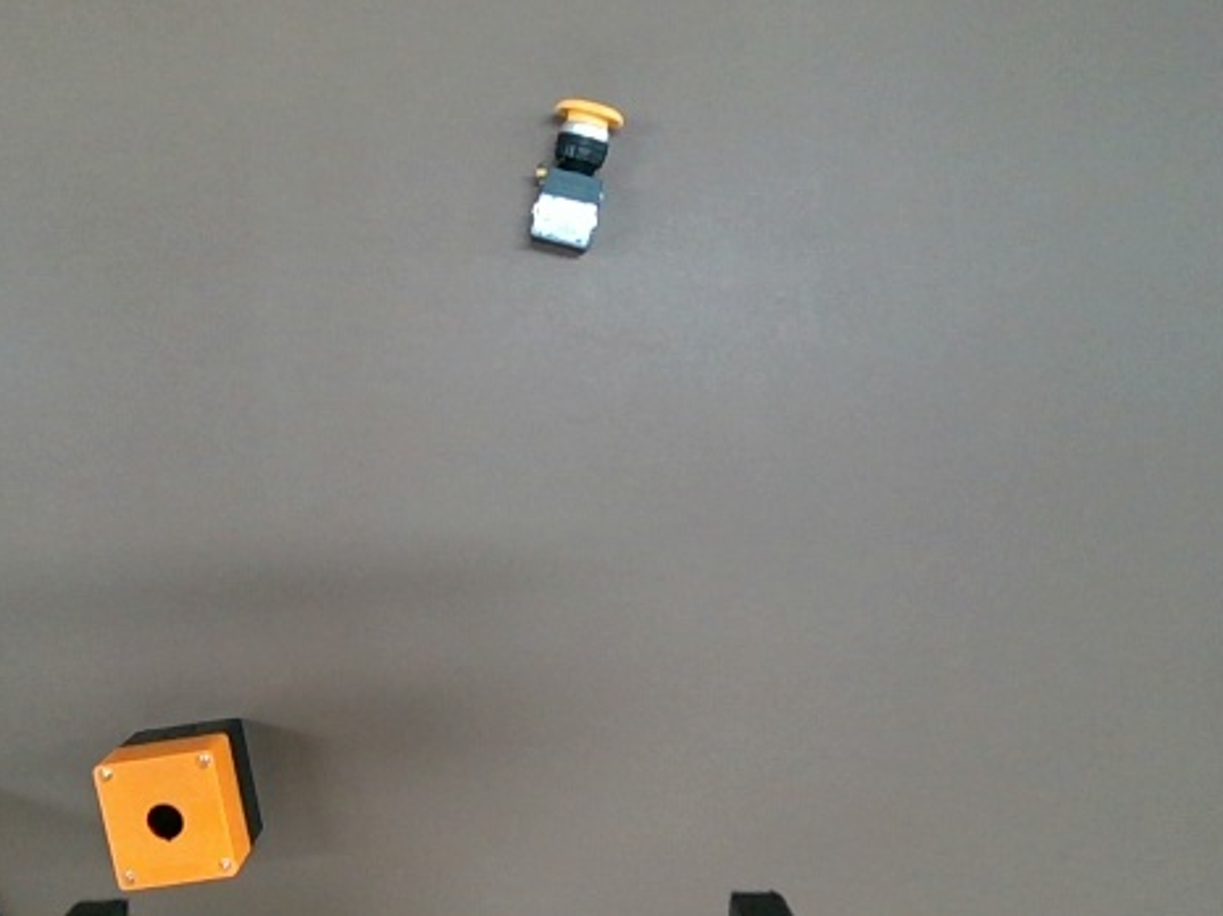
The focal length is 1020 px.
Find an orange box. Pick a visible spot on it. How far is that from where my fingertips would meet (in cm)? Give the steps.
Where the fingertips would meet: at (430, 914), depth ≈ 16.4 cm
Orange box: at (180, 801), depth ≈ 58.8 cm
Forward = object depth - fingertip depth = 58.8 - 16.4 = 42.4 cm
Right of the fingertips ≈ -17.3 cm
Down from the fingertips ≈ 8.9 cm
Straight-line distance = √(forward² + right² + down²) = √(42.4² + (-17.3)² + 8.9²) = 46.7 cm
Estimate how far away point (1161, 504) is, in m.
0.61
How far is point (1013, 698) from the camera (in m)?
0.63
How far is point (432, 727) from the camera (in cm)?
64.4
